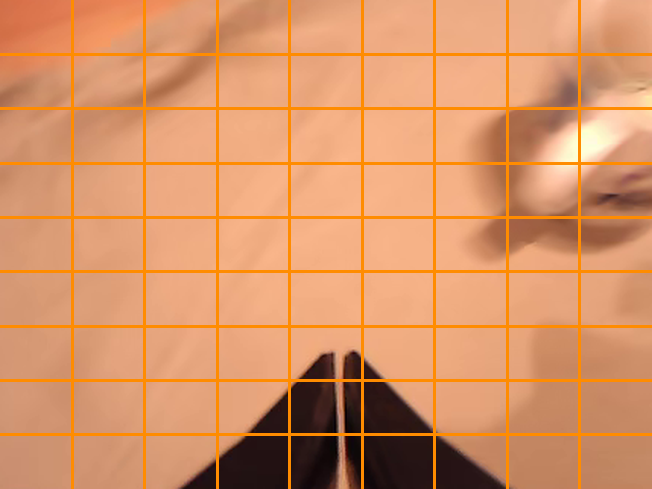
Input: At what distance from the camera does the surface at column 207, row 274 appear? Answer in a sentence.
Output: The depth at the surface at column 207, row 274 is 288mm.
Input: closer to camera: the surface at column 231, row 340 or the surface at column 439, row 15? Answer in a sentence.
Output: Of the surface at column 231, row 340 and the surface at column 439, row 15, the one in front from the camera's view is the surface at column 231, row 340.
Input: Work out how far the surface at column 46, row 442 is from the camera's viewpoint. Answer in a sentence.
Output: The depth at the surface at column 46, row 442 is 251mm.
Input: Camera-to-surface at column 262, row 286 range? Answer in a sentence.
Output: The surface at column 262, row 286 is at a depth of 288mm.
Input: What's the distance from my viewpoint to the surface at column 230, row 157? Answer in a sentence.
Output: The estimated depth of the surface at column 230, row 157 from the camera is 317mm.
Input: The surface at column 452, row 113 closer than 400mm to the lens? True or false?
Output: True
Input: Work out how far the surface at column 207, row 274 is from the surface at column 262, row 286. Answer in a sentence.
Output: In the real scene, the surface at column 207, row 274 and the surface at column 262, row 286 are separated by 24mm, point to point.
